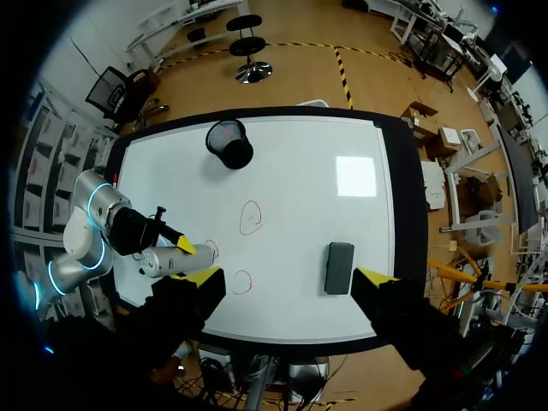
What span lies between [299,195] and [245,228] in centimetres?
14.4

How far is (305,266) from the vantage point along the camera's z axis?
1.255ft

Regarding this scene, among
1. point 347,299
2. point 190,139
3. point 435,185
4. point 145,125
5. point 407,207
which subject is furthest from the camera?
point 145,125

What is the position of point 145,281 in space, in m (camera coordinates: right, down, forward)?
(-0.425, 0.230, 0.390)

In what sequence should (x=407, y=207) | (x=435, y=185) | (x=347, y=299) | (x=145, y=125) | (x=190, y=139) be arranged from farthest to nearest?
(x=145, y=125) > (x=435, y=185) > (x=190, y=139) > (x=407, y=207) > (x=347, y=299)

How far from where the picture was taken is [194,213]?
16.35 inches

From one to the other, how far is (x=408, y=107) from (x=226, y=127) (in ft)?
4.609

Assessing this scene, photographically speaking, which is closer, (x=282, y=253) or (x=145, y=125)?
(x=282, y=253)

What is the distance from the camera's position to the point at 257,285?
0.380m

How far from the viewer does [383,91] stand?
1.332 metres

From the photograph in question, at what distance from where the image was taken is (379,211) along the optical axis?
15.48 inches

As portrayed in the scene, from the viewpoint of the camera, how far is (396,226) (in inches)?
15.17

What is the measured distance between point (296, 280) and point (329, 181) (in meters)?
0.240

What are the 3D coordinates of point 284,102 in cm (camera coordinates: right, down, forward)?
(0.0, -87.8, 135.5)

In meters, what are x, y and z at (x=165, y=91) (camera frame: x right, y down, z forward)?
(-1.434, -1.380, 1.487)

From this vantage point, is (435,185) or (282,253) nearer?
(282,253)

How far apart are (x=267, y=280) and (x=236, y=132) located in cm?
34.2

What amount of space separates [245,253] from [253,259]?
2.4 centimetres

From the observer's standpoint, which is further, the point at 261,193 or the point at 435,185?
the point at 435,185

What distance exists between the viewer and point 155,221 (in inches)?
10.83

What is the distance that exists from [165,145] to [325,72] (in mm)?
1667

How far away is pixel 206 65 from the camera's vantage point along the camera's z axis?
59.64 inches

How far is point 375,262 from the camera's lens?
14.72 inches
